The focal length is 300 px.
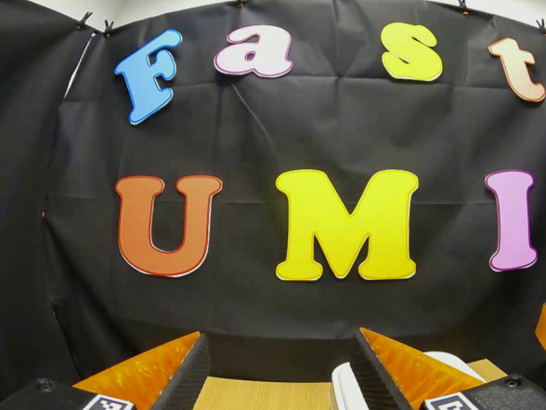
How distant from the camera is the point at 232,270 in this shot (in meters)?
0.68

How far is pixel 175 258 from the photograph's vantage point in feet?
2.24

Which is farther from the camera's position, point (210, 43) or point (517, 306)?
point (210, 43)

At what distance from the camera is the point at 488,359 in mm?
560

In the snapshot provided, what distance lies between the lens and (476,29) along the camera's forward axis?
650 mm

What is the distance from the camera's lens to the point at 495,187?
60.4 centimetres

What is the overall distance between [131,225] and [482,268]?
89.1cm

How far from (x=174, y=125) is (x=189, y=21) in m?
0.41

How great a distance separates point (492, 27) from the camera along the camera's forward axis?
24.42 inches

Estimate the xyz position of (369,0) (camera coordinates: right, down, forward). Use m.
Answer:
(0.290, -0.733, 0.686)

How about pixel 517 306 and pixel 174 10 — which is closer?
pixel 517 306

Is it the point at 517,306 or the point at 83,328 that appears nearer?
the point at 517,306

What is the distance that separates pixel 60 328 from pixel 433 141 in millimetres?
1210

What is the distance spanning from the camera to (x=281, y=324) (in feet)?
2.17

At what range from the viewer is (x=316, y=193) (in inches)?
26.67

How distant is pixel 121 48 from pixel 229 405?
116.5 centimetres

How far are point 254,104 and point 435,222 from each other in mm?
557

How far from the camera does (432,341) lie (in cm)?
60.8

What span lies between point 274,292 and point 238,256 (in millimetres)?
129

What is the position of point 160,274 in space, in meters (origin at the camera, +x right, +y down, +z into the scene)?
(-0.283, 0.195, 0.685)

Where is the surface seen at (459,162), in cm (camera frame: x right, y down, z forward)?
(48.3, -13.0, 65.8)
